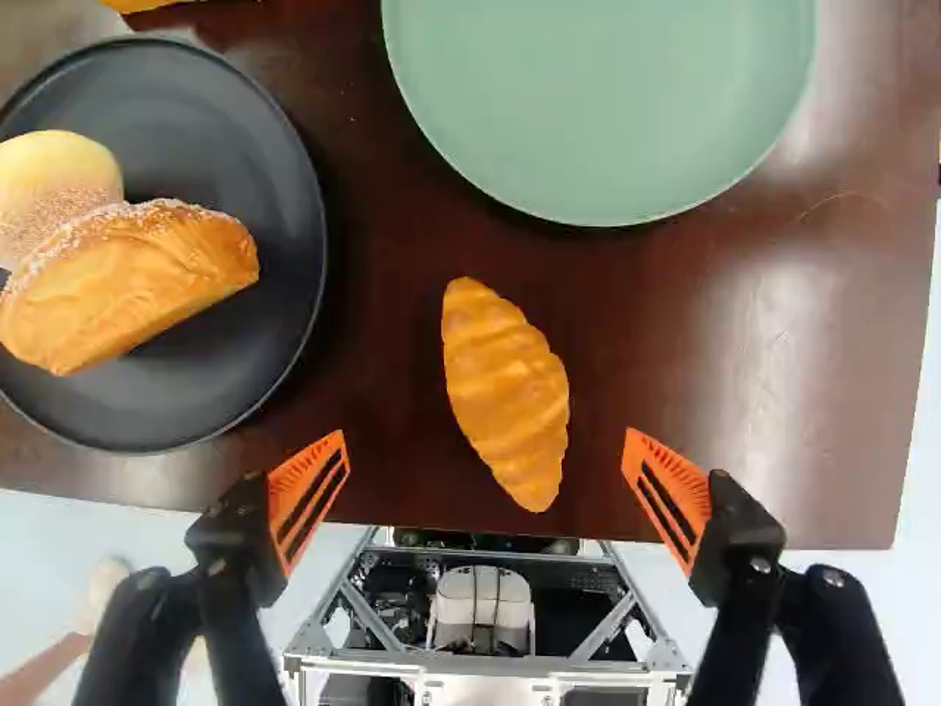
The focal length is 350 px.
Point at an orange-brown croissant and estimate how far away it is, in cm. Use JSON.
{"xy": [506, 394], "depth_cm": 18.4}
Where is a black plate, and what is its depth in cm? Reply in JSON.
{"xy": [146, 419], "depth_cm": 22.5}
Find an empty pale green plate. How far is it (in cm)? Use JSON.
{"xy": [603, 111], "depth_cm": 21.3}
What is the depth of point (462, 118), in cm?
21.1
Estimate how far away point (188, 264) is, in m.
0.175
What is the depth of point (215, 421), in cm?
22.0
